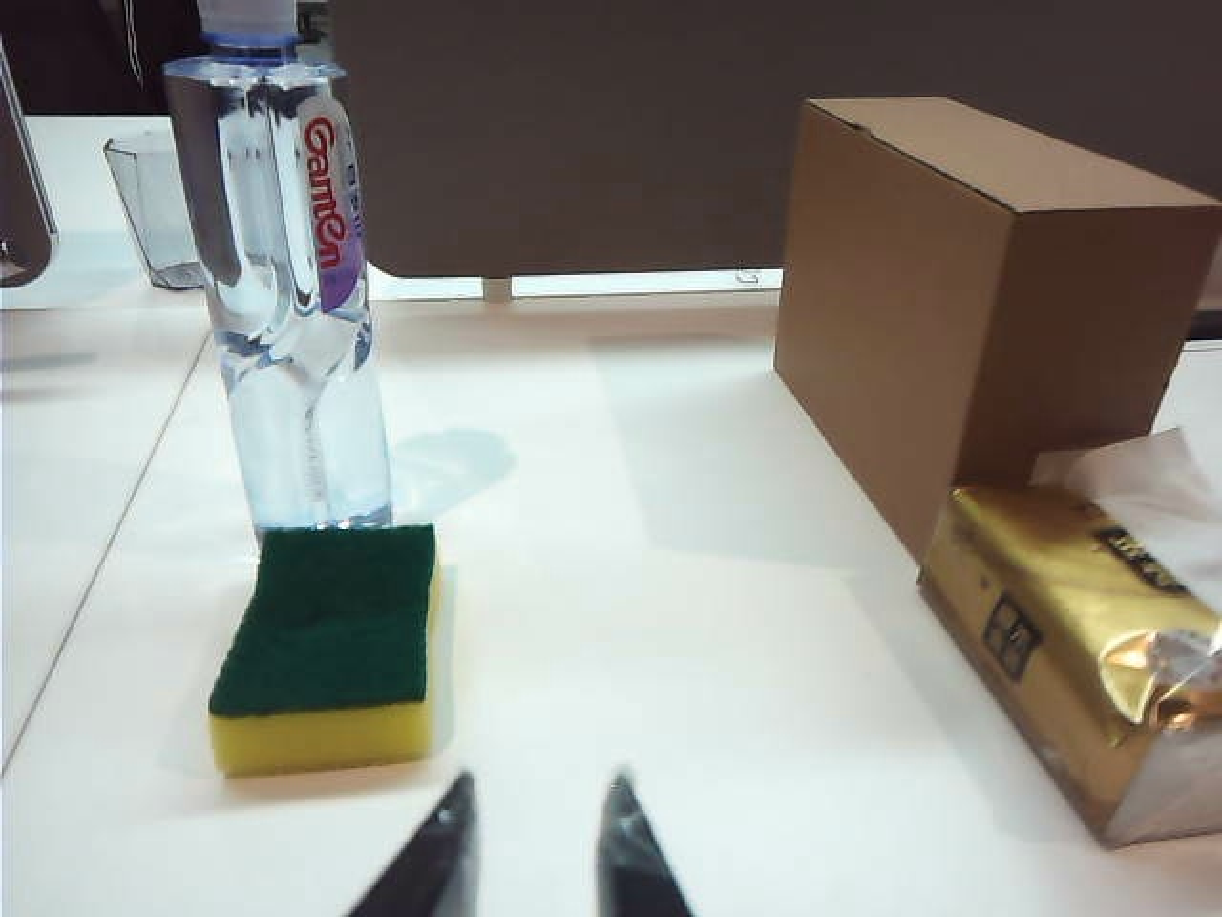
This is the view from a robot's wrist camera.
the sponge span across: 0.068 metres
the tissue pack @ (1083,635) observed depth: 0.297 metres
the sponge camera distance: 0.296 metres
